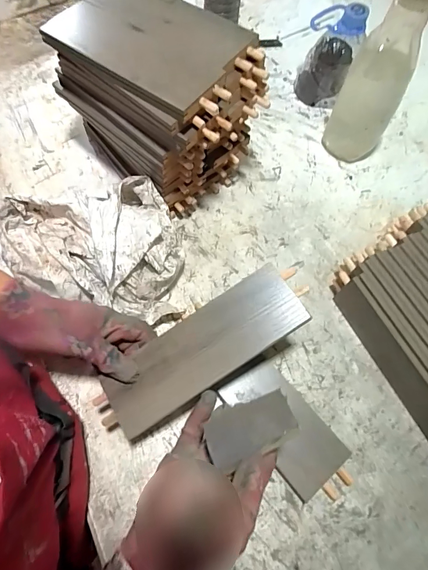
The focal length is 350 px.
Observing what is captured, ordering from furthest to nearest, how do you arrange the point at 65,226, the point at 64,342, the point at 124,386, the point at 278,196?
the point at 278,196 → the point at 65,226 → the point at 124,386 → the point at 64,342

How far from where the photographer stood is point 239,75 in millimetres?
352

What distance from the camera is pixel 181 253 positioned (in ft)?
1.400

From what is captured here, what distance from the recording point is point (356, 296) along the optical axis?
0.408 m

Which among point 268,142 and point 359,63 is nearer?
point 359,63

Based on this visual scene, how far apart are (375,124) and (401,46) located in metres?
0.086

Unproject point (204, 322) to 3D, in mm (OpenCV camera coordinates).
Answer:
(-10, 36, 342)

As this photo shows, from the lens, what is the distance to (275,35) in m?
0.619

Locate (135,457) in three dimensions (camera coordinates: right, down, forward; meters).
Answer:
(-0.082, 0.177, 0.372)

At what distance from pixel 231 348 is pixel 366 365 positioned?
7.01 inches

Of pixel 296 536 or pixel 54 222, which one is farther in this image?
pixel 54 222

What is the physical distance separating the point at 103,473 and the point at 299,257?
33.2cm

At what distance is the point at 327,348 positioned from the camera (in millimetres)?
422

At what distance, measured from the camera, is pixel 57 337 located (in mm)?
306

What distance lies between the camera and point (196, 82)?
1.062ft

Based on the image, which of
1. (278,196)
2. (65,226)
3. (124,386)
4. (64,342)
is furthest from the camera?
(278,196)

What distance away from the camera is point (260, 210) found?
48.9 cm

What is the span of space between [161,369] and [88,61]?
0.322 meters

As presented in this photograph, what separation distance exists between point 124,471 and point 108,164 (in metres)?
0.410

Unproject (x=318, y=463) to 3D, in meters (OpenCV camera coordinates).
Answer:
(0.102, 0.174, 0.366)

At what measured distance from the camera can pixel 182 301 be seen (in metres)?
0.437

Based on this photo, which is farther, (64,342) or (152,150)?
(152,150)

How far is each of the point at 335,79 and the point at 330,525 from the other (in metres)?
0.579
